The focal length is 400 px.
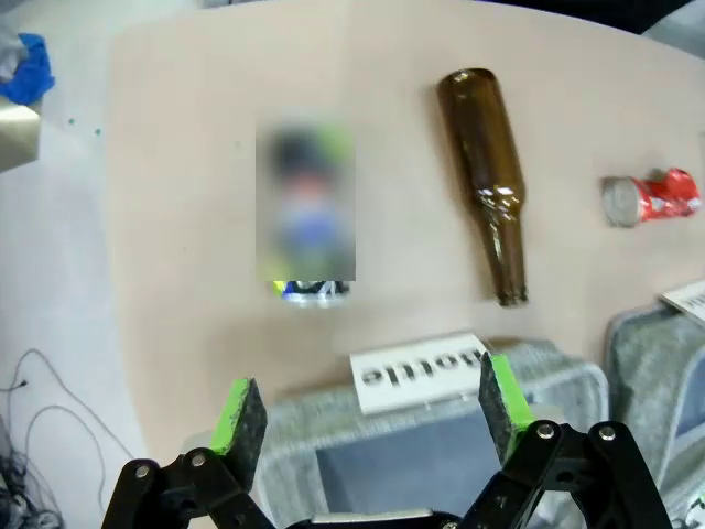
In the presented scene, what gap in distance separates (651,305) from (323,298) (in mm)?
372

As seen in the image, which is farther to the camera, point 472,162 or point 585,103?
point 585,103

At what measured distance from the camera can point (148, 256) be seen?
0.307m

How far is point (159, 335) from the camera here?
310 millimetres

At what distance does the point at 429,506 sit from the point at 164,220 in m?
0.361

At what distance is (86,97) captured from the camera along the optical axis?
83.7cm

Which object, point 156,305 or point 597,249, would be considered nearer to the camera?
point 156,305

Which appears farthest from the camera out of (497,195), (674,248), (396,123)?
(674,248)

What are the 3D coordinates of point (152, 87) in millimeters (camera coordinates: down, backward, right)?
(-163, -300, -178)

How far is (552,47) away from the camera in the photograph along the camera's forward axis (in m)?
0.341

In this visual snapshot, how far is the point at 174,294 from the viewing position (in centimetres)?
31.1

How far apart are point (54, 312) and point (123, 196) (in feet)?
2.829

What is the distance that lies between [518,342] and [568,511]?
0.202 m

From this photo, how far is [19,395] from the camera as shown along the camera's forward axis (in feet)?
2.855

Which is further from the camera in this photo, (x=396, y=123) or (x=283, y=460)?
(x=396, y=123)

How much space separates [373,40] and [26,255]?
1083 millimetres

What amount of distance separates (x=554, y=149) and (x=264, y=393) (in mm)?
352

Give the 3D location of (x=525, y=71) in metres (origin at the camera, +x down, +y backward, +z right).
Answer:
(-0.199, -0.338, 0.173)

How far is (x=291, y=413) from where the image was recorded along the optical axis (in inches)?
11.26

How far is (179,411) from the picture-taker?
0.315m

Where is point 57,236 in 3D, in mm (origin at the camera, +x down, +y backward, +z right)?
(-91, -859, -785)

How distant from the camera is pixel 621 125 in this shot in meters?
0.353

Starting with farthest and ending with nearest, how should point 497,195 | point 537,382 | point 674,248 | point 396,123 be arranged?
1. point 674,248
2. point 396,123
3. point 497,195
4. point 537,382
